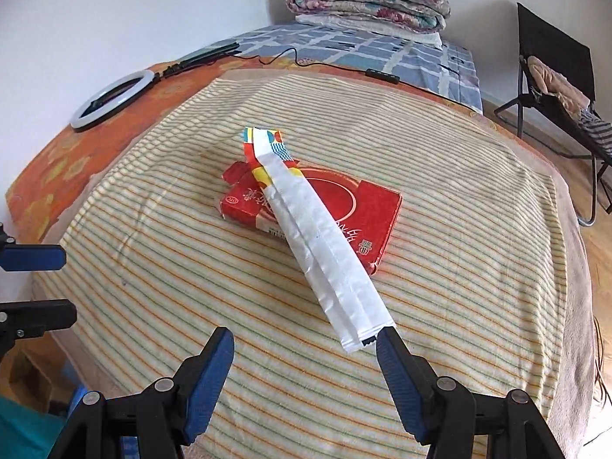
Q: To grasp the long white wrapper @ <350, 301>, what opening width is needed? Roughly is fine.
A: Roughly 36 millimetres
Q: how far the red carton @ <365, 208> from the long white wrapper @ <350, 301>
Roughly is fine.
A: Roughly 83 millimetres
